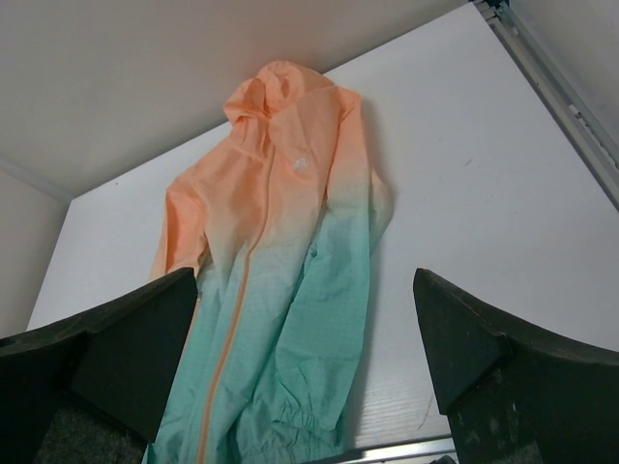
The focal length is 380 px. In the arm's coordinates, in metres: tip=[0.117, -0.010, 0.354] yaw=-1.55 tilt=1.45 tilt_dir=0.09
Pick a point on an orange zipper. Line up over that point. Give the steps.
Orange zipper: pixel (230, 333)
Going straight down, the gripper lands at: (458, 399)
Error right in the picture: about -0.298 m
Error up in the picture: about 0.101 m
Picture right, in the arm's axes = (cos(yaw), sin(yaw)) = (cos(-1.55), sin(-1.55)) = (0.021, -1.000)
Picture up, in the arm's axes = (-sin(yaw), cos(yaw)) = (1.000, 0.021)
Move = error right * picture right + error up * picture up = -0.298 * (0.021, -1.000) + 0.101 * (1.000, 0.021) = (0.095, 0.300) m
Target = tip + move = (0.117, -0.010) + (0.095, 0.300) = (0.212, 0.290) m
Distance to move = sqrt(0.095^2 + 0.300^2) = 0.315 m
Already lined up (within 0.02 m)? 0.315 >= 0.02, so no
